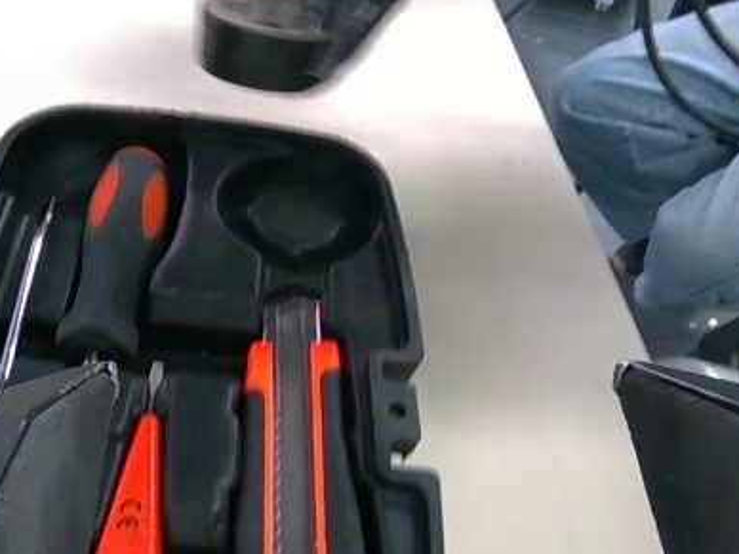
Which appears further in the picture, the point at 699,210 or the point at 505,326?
the point at 699,210

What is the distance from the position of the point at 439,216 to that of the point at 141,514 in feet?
0.574

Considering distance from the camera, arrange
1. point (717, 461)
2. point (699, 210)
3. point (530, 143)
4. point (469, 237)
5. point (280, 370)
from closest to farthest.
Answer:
1. point (717, 461)
2. point (280, 370)
3. point (469, 237)
4. point (530, 143)
5. point (699, 210)

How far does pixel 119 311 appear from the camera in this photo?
0.722 ft

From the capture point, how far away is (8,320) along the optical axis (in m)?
0.222

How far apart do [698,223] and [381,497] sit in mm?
856

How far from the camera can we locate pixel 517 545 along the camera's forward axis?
0.221 metres

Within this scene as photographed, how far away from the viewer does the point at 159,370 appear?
214 mm

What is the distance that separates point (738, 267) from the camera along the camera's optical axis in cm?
92.5

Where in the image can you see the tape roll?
(263,37)

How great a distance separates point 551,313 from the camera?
0.948 feet

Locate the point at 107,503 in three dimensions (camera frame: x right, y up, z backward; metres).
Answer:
(-0.067, -0.058, -0.185)

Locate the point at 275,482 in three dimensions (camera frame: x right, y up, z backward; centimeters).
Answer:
(-2.5, -5.5, -19.5)

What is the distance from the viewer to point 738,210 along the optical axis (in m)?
0.907

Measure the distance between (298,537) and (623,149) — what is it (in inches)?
38.04

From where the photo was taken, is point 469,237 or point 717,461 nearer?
point 717,461

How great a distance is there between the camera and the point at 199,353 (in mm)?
235

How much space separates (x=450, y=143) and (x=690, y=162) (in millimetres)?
789
